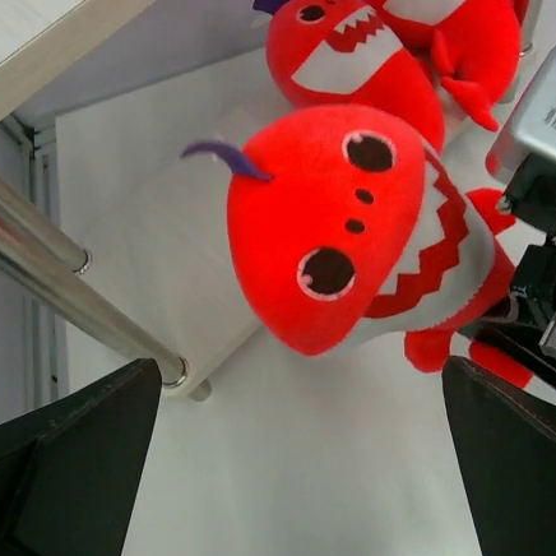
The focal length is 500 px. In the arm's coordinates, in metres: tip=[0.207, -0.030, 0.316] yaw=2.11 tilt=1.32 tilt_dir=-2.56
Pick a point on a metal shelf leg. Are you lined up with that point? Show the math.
Metal shelf leg: pixel (10, 244)
Spot straight below the gripper: (361, 482)
Error right in the picture ≈ -0.139 m
Error up in the picture ≈ 0.076 m
Picture right, in the arm's axes = (cos(yaw), sin(yaw)) = (cos(2.11), sin(2.11)) = (-0.513, 0.858)
Picture up, in the arm's axes = (-sin(yaw), cos(yaw)) = (-0.858, -0.513)
Move = error right × picture right + error up × picture up = -0.139 × (-0.513, 0.858) + 0.076 × (-0.858, -0.513) = (0.006, -0.158) m
New position = tip + move = (0.207, -0.030) + (0.006, -0.158) = (0.213, -0.188) m
Distance to move = √(0.006² + (-0.158)²) = 0.158 m
Lined up (within 0.02 m)? 0.158 ≥ 0.02, so no
